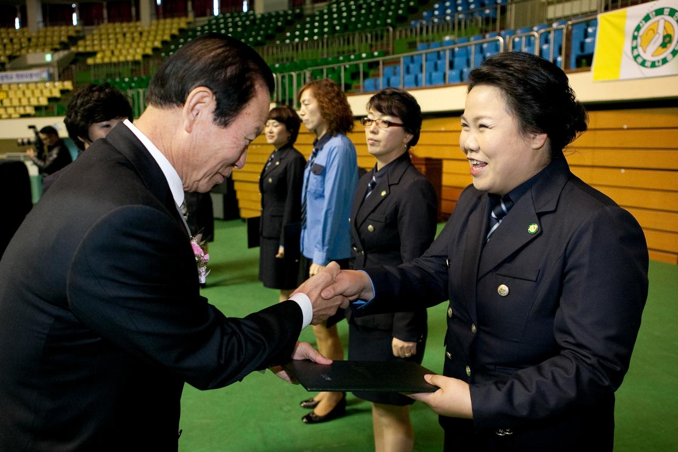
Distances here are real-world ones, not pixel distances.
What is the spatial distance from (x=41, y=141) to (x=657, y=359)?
8.50 m

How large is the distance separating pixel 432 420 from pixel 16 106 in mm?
19875

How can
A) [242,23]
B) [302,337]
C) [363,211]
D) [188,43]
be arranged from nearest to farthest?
1. [188,43]
2. [363,211]
3. [302,337]
4. [242,23]

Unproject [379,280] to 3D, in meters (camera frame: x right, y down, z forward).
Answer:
(0.13, 0.18, 1.73)

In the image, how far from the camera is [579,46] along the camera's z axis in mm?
7309

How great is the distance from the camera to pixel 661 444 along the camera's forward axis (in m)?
2.61

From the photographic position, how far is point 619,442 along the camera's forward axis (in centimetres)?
264

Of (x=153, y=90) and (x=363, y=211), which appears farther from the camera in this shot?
(x=363, y=211)

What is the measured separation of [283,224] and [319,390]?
9.21 feet

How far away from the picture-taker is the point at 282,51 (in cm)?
1595

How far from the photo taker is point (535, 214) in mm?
1327

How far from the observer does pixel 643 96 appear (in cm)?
609

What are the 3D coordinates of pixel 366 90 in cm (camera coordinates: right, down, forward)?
(57, -283, 1097)

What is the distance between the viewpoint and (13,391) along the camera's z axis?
104 cm

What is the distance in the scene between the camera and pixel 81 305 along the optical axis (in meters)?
0.96

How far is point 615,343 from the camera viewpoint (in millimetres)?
1155

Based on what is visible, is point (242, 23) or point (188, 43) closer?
point (188, 43)

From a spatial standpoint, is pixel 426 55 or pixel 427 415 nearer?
pixel 427 415

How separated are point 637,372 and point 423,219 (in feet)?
7.23

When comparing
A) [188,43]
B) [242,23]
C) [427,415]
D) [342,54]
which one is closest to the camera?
[188,43]

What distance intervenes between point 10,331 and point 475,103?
1163 millimetres

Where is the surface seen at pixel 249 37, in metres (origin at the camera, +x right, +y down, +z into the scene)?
(-3.06, -6.42, 17.89)

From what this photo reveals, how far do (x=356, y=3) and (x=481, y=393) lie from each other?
16.8 meters
